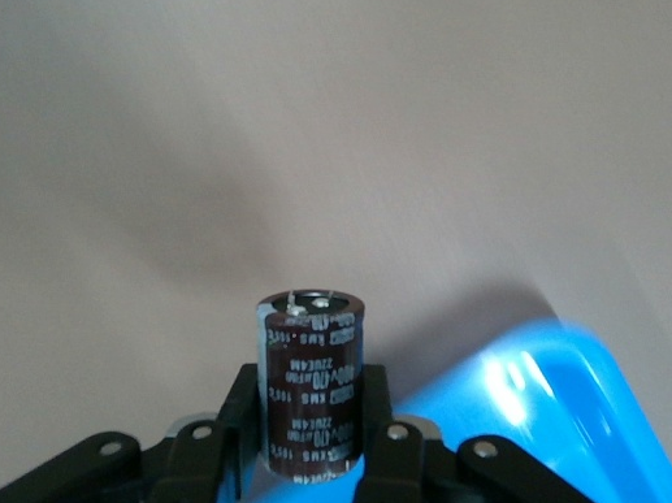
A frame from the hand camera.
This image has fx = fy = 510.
Side to side, the width of the dark brown cylindrical electrolytic capacitor at <311, 389> is about 2.8cm.
